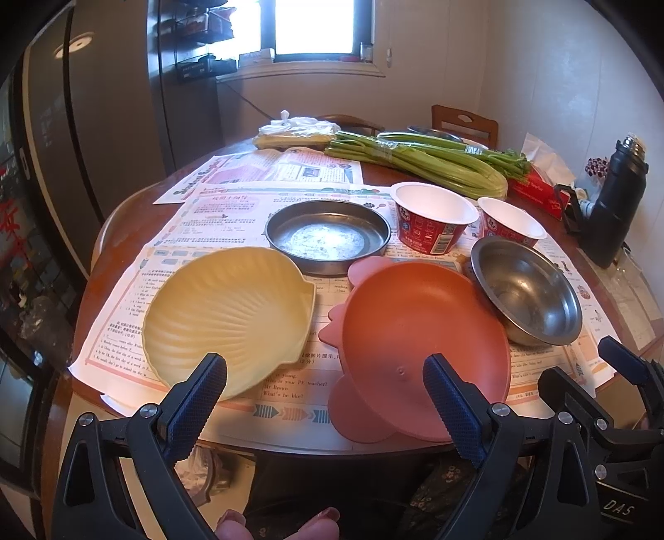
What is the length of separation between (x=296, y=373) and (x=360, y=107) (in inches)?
56.95

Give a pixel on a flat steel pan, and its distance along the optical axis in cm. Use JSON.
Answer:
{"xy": [327, 236], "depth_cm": 29.3}

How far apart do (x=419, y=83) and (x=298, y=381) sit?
156.8 centimetres

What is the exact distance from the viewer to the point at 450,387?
0.08m

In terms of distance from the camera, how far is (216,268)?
22.5cm

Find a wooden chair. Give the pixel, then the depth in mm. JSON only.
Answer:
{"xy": [464, 123], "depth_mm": 1011}

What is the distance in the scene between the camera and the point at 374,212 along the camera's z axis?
29.9 centimetres

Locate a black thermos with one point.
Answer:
[618,199]

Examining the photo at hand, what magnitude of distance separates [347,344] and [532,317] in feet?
0.70

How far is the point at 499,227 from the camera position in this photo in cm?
24.7

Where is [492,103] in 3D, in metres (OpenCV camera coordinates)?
(0.933, -1.025, 0.946)

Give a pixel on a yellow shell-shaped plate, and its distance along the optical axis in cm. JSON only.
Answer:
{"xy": [228, 320], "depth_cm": 20.6}

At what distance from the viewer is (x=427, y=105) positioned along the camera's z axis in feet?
3.71

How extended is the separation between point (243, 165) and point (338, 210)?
0.28 meters

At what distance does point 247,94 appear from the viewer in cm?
106.6

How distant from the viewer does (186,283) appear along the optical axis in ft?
0.69

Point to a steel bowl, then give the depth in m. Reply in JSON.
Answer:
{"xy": [527, 293], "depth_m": 0.232}

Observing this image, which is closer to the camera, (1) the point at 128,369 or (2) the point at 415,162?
(1) the point at 128,369

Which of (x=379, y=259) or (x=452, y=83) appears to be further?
(x=452, y=83)

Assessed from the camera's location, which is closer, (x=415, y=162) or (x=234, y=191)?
(x=234, y=191)

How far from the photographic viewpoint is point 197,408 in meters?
0.08

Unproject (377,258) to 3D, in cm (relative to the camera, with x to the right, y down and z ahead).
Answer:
(4.5, -2.4, 22.8)

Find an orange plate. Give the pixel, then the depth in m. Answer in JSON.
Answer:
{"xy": [419, 344], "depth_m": 0.191}
